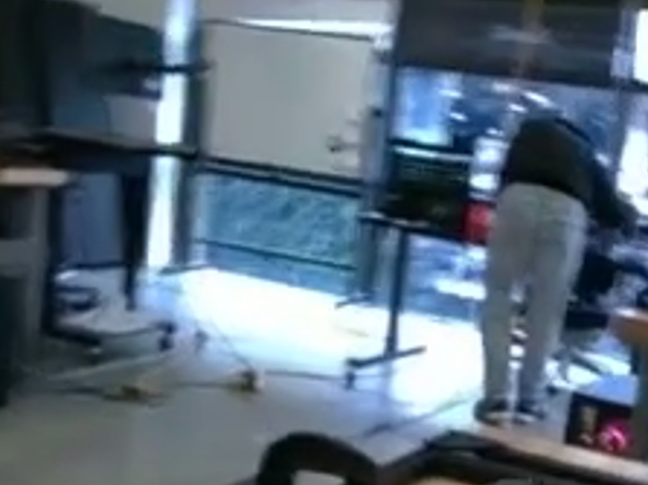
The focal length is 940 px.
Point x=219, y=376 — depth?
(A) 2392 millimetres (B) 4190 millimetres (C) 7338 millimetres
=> (B)
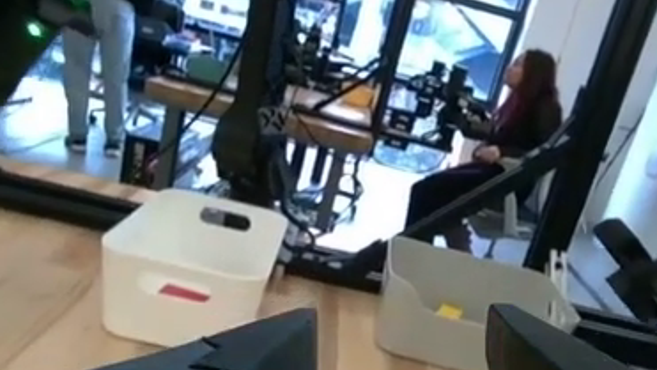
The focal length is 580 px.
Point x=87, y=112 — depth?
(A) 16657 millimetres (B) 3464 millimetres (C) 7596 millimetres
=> (B)
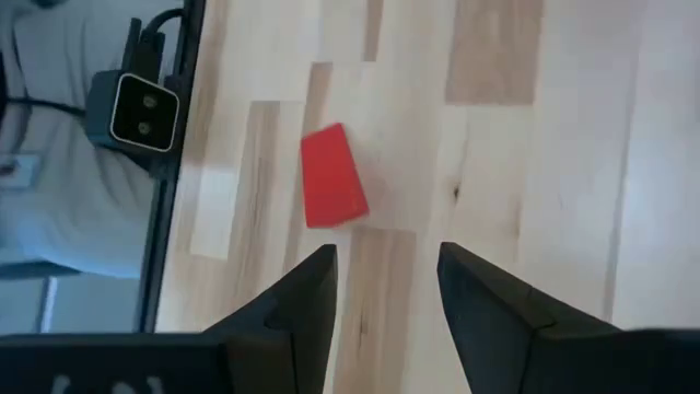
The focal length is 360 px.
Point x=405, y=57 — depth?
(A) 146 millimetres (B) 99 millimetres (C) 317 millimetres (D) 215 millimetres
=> (D)
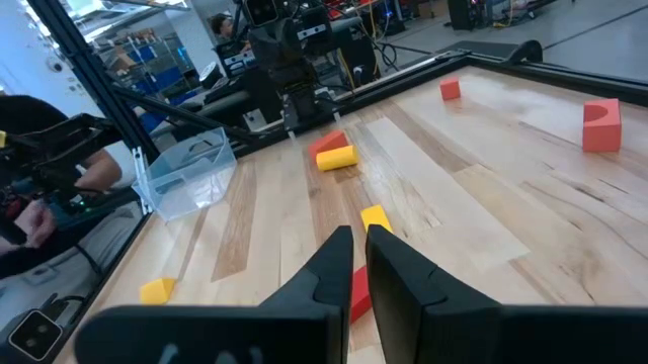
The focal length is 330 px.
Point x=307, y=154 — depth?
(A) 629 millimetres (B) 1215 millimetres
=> (A)
